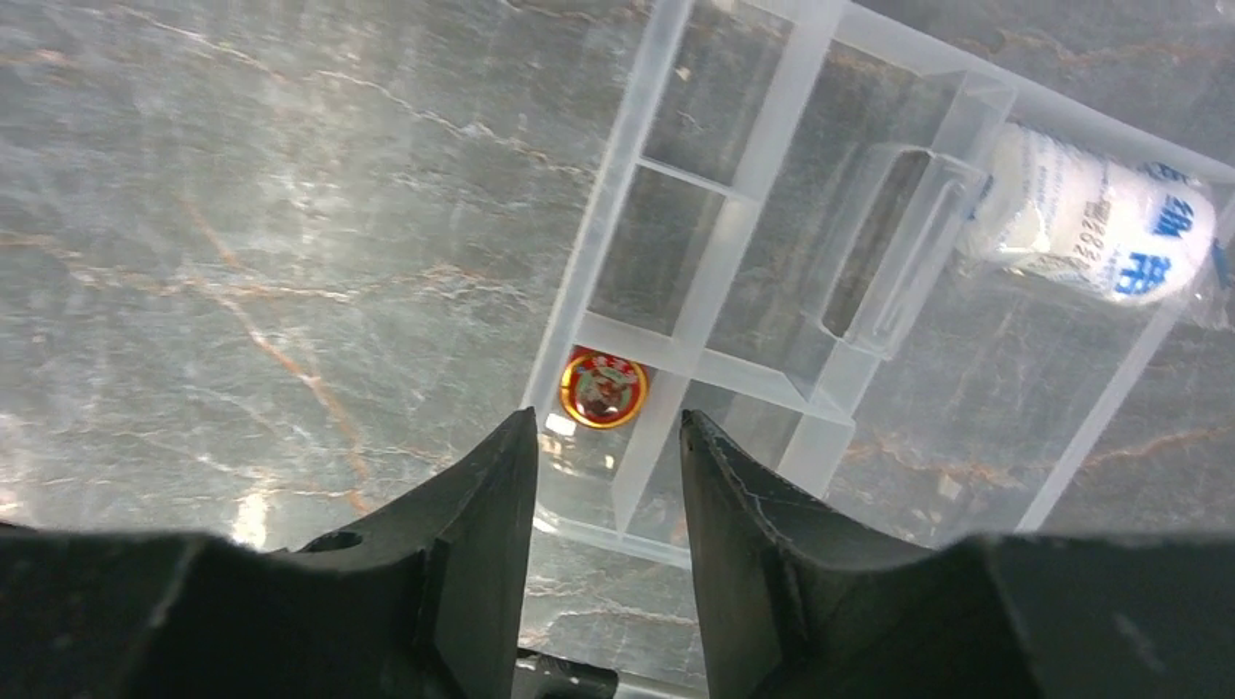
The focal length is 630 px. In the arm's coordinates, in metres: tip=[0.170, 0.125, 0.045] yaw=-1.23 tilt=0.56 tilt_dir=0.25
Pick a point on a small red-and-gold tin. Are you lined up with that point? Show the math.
Small red-and-gold tin: at (603, 388)
Spot straight below the gripper: (602, 374)
Gap right in the picture ≈ 0.000 m
Gap up in the picture ≈ -0.004 m
Picture right, in the arm's axes = (cos(yaw), sin(yaw)) = (cos(-1.23), sin(-1.23)) = (0.334, -0.942)
Picture up, in the arm's axes = (-sin(yaw), cos(yaw)) = (0.942, 0.334)
Move = gap right × picture right + gap up × picture up = 0.000 × (0.334, -0.942) + (-0.004) × (0.942, 0.334) = (-0.004, -0.001) m
New position = tip + move = (0.170, 0.125) + (-0.004, -0.001) = (0.166, 0.124) m
Length of the move = √((-0.004)² + (-0.001)²) = 0.004 m
Lined up (within 0.02 m)? 0.004 < 0.02, so yes
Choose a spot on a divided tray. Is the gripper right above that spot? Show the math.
Divided tray: at (612, 188)
Spot straight below the gripper: (602, 374)
Gap right in the picture ≈ 0.002 m
Gap up in the picture ≈ 0.051 m
Picture right, in the arm's axes = (cos(yaw), sin(yaw)) = (cos(-1.23), sin(-1.23)) = (0.334, -0.942)
Picture up, in the arm's axes = (-sin(yaw), cos(yaw)) = (0.942, 0.334)
Move = gap right × picture right + gap up × picture up = 0.002 × (0.334, -0.942) + 0.051 × (0.942, 0.334) = (0.049, 0.015) m
New position = tip + move = (0.170, 0.125) + (0.049, 0.015) = (0.219, 0.140) m
Length of the move = √(0.049² + 0.015²) = 0.051 m
Lined up (within 0.02 m)? 0.051 ≥ 0.02, so no
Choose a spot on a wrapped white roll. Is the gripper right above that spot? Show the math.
Wrapped white roll: at (1085, 220)
Spot straight below the gripper: (602, 374)
Gap right in the picture ≈ 0.112 m
Gap up in the picture ≈ 0.046 m
Picture right, in the arm's axes = (cos(yaw), sin(yaw)) = (cos(-1.23), sin(-1.23)) = (0.334, -0.942)
Picture up, in the arm's axes = (-sin(yaw), cos(yaw)) = (0.942, 0.334)
Move = gap right × picture right + gap up × picture up = 0.112 × (0.334, -0.942) + 0.046 × (0.942, 0.334) = (0.081, -0.090) m
New position = tip + move = (0.170, 0.125) + (0.081, -0.090) = (0.251, 0.035) m
Length of the move = √(0.081² + (-0.090)²) = 0.121 m
Lined up (within 0.02 m)? 0.121 ≥ 0.02, so no
